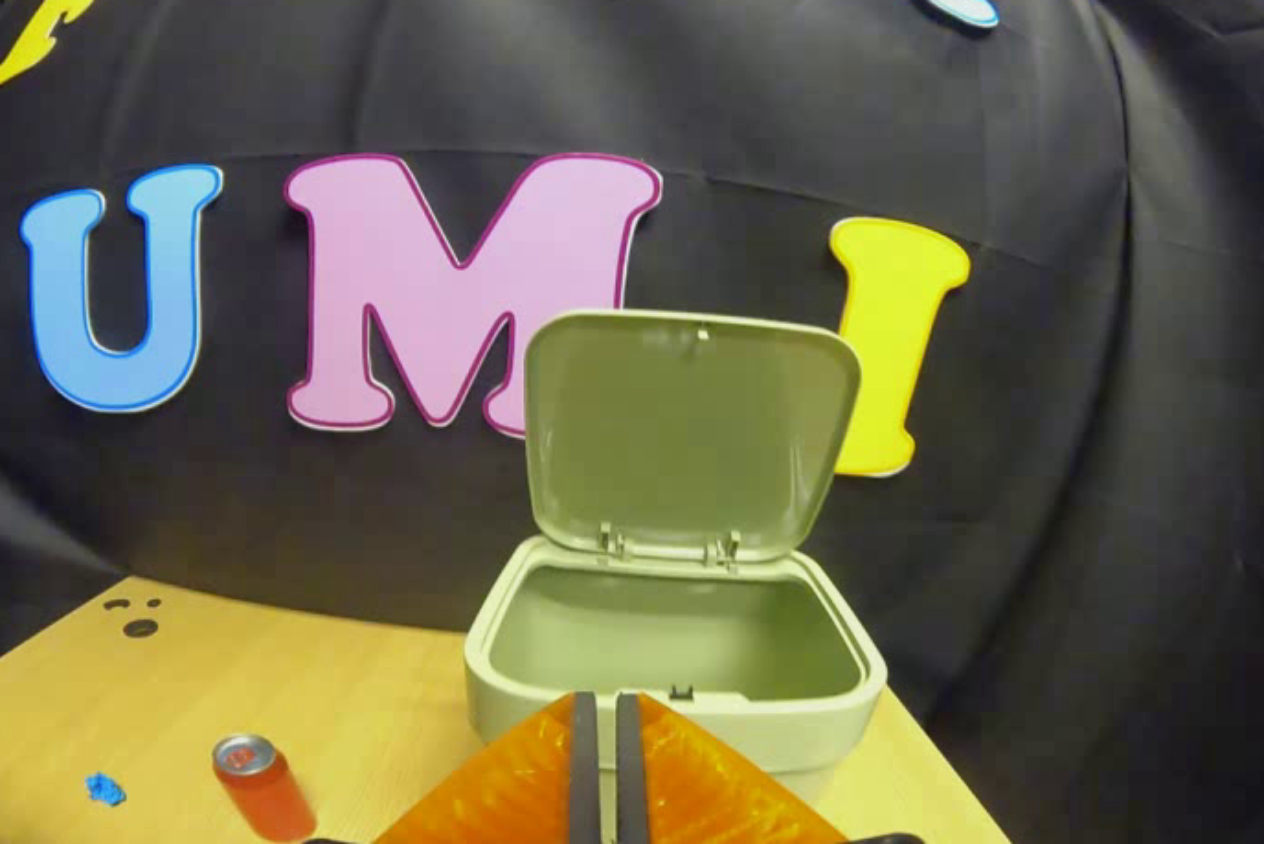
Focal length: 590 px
Estimate the lid located at (684, 401)'s real width, not how big it looks in the image.
A. 187.2 cm
B. 39.4 cm
C. 18.1 cm
D. 85.9 cm
C. 18.1 cm
How far is the can located at (252, 765) from where the picture was taken?
A. 65.4 cm
B. 14.7 cm
C. 31.0 cm
D. 137.9 cm
C. 31.0 cm
What is the depth value of the lid located at (684, 401)?
A. 227.0 cm
B. 60.7 cm
C. 31.4 cm
D. 117.4 cm
C. 31.4 cm
